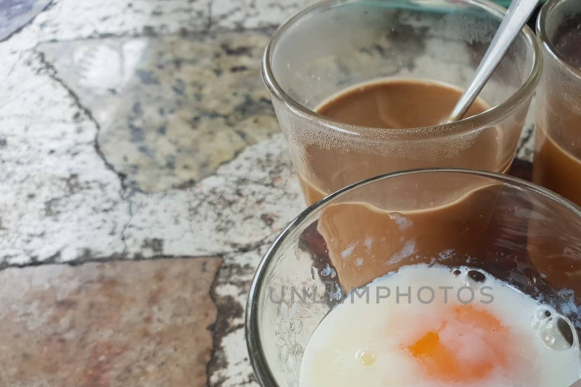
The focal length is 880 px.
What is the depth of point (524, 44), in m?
0.258
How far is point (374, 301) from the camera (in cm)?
24.1
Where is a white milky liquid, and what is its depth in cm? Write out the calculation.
Pixel: (438, 375)
Endpoints: (302, 366), (574, 380)
Span in the image = sqrt((574 - 302)**2 + (380 - 366)**2) = 272 px
Actual span ~ 6.8 cm
Depth = focal length * actual span / span in the image = 880 * 6.8 / 272 = 22.0 cm
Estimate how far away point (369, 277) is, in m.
0.249
